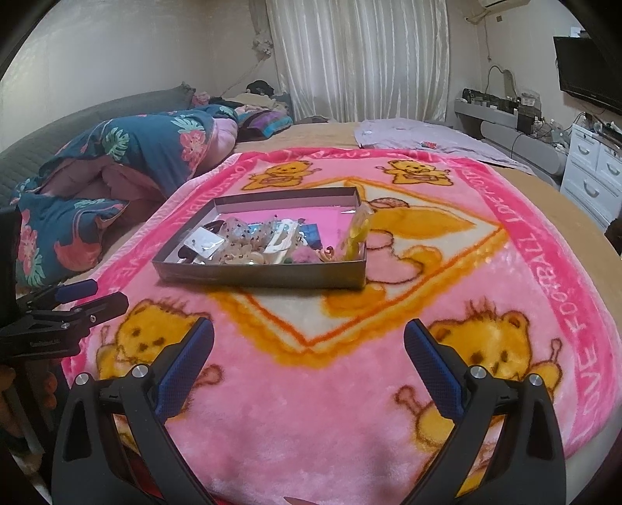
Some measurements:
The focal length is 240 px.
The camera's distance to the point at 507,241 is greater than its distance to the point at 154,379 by 24.4cm.
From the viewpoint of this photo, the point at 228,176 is 69.5cm away.
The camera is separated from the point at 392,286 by 26.9cm.
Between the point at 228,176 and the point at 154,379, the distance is 72.5cm.
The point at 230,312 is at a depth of 25.8cm.
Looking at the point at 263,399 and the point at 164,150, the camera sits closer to the point at 263,399.
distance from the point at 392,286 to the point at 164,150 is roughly 65.5cm
